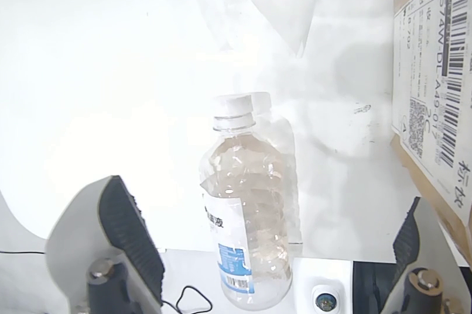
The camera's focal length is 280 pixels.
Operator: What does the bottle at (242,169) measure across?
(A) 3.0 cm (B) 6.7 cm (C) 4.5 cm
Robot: (B)
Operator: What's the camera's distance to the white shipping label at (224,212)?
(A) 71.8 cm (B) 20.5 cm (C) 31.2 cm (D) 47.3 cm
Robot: (B)
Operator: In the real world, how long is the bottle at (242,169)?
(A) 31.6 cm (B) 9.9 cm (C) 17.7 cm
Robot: (C)
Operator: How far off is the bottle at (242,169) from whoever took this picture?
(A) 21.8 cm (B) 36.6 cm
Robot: (A)
